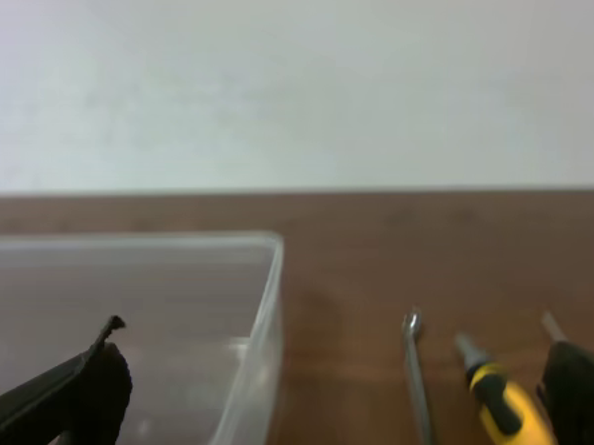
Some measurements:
what depth is the surface at (161, 10) at
Answer in m. A rough figure will do. -> Roughly 0.55 m.
I want to know how far the surface at (535, 111) is from the camera. Answer in m. A rough figure will do. -> Estimated at 0.53 m.
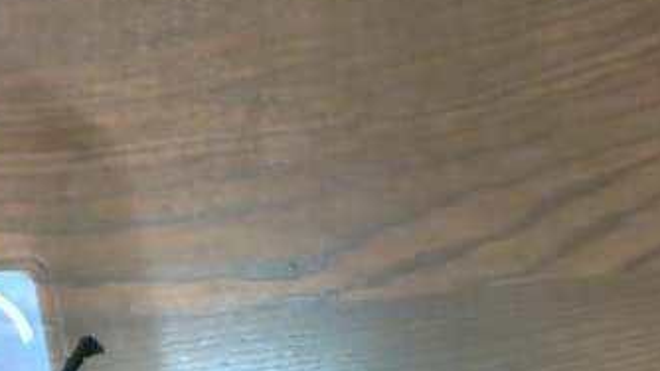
what depth is the surface at (253, 109) at
Answer in m. A rough figure will do. -> Roughly 0.32 m.
I want to know how far the surface at (495, 56) is from the camera. Answer in m. A rough figure will do. -> Estimated at 0.31 m.
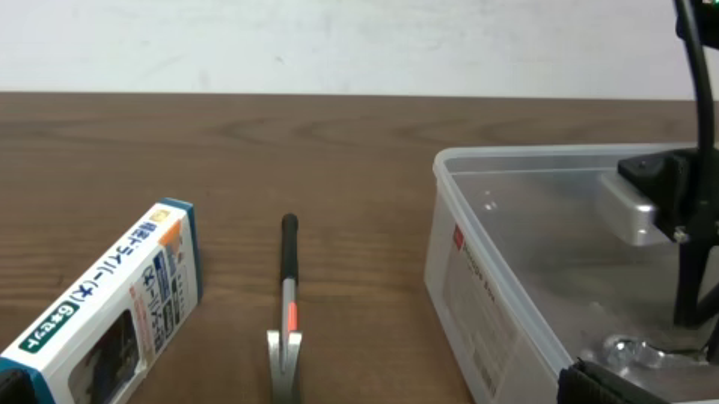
what depth is the surface at (226, 156) at
Answer in m. A rough figure will do. -> Roughly 0.47 m.
I want to know how far the surface at (101, 59) is from the camera. Answer in m. A rough figure will do. -> Estimated at 0.55 m.
